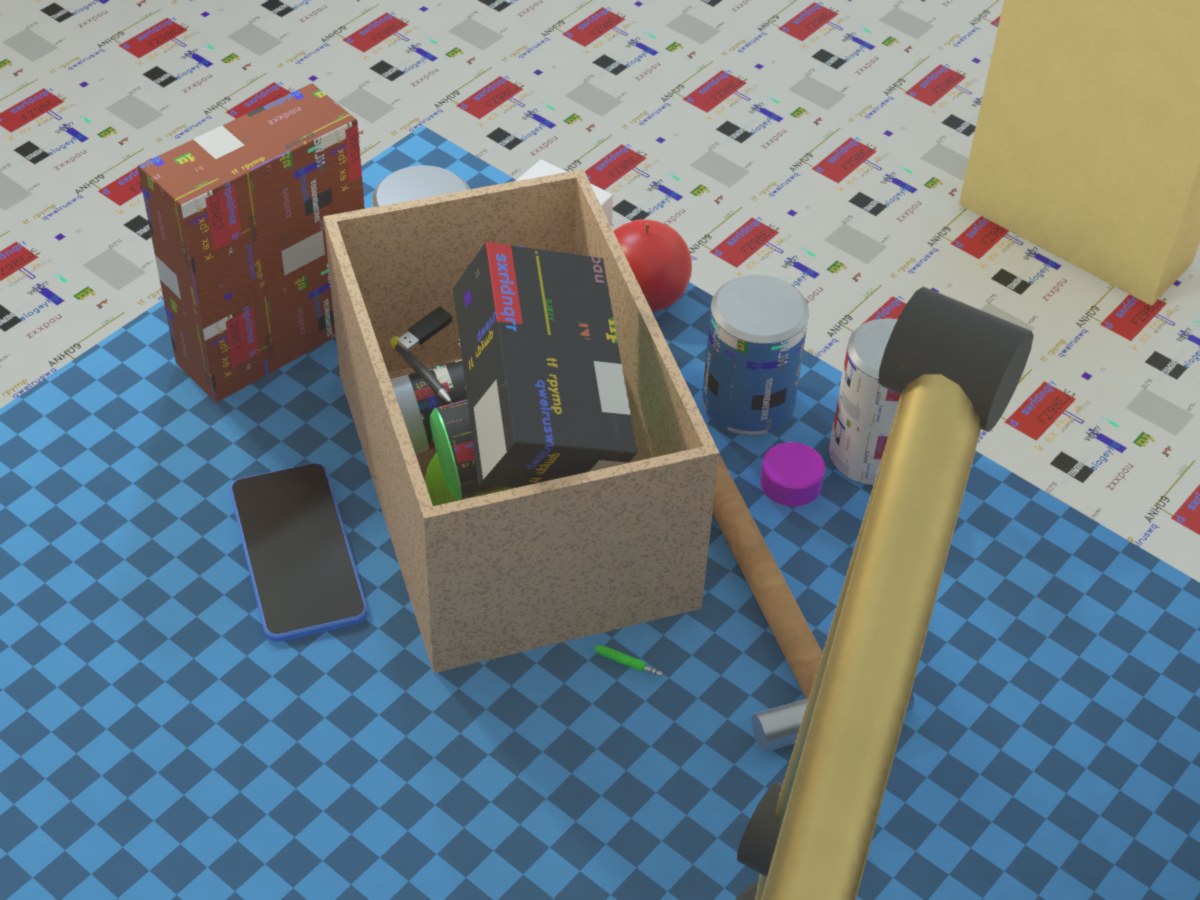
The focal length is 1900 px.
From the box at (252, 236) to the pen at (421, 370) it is 0.16 m.
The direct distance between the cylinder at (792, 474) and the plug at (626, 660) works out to 0.21 m.
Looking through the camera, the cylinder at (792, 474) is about 1.44 m away.
